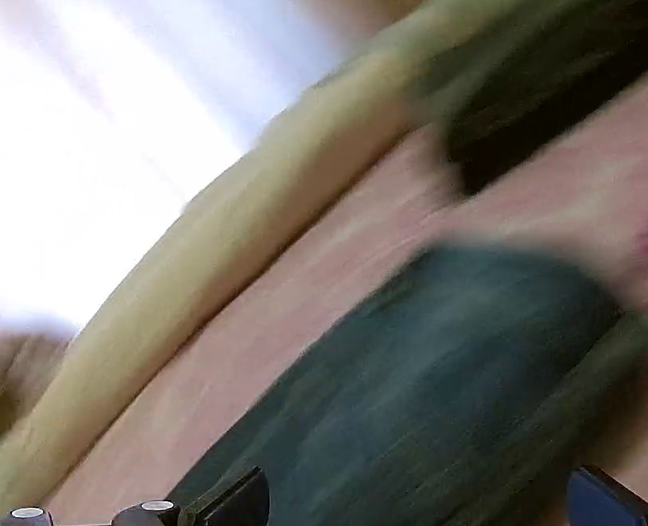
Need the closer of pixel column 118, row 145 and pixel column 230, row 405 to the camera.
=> pixel column 230, row 405
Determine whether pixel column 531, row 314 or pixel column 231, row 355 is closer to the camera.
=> pixel column 531, row 314
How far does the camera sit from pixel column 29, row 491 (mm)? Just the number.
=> 799
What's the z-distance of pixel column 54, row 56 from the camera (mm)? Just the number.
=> 1630
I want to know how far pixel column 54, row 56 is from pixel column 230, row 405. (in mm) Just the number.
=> 1542
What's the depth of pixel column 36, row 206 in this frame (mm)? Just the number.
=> 1712
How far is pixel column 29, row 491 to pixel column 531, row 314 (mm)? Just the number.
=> 852
